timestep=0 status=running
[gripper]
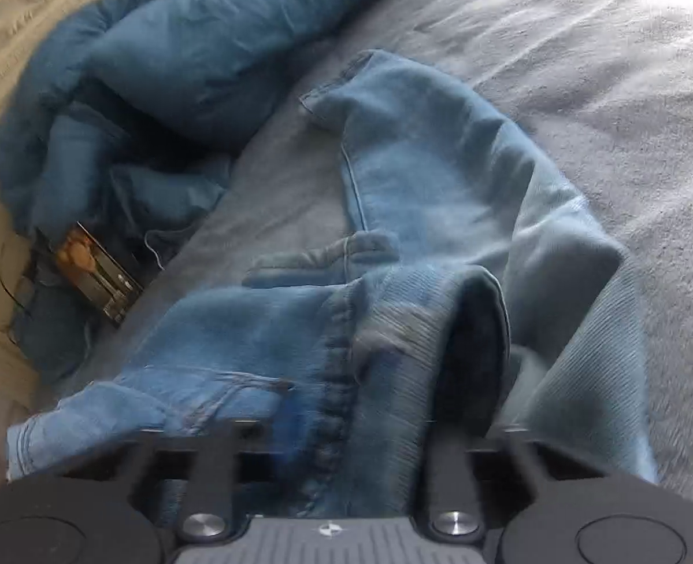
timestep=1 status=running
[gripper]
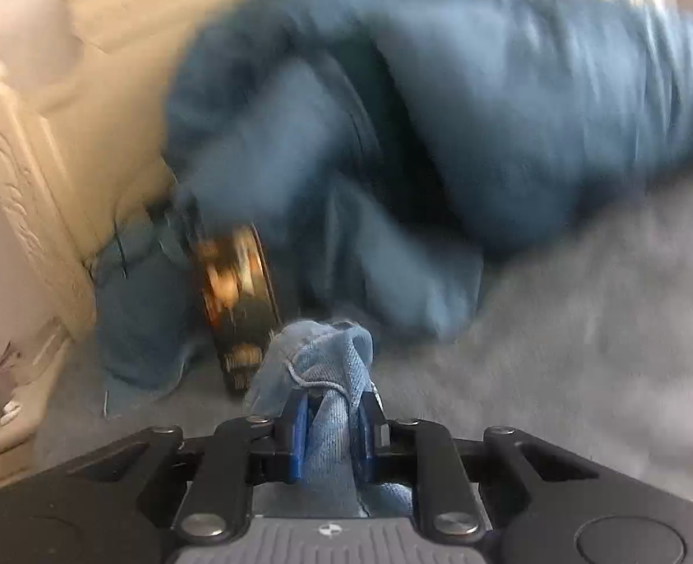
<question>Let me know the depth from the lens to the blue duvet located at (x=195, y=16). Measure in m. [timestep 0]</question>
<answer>0.495m</answer>
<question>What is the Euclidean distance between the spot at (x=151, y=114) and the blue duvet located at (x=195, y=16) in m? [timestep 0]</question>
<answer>0.155m</answer>
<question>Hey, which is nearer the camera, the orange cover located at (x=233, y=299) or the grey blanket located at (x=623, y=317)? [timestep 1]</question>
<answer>the grey blanket</answer>
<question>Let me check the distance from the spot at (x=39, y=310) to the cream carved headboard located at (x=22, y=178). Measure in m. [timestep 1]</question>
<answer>0.283m</answer>
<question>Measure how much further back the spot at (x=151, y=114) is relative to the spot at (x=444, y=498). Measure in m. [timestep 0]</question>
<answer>0.445m</answer>
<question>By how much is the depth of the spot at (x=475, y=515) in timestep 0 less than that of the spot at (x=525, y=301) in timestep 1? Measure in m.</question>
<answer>0.295m</answer>
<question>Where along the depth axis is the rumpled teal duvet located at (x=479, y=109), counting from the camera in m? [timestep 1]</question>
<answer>0.337m</answer>
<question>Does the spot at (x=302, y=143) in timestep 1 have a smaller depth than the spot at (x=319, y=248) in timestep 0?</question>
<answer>no</answer>
